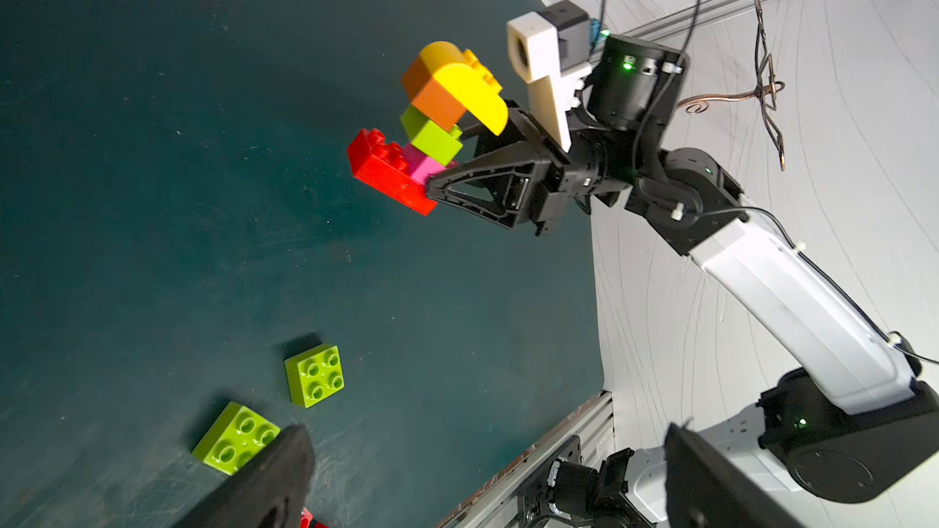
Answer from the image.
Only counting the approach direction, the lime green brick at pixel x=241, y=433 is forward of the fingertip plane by 0.09 meters.
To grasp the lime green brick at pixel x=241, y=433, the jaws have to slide left.
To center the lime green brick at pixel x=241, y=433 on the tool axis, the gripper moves 0.15 meters left and 0.11 meters down.
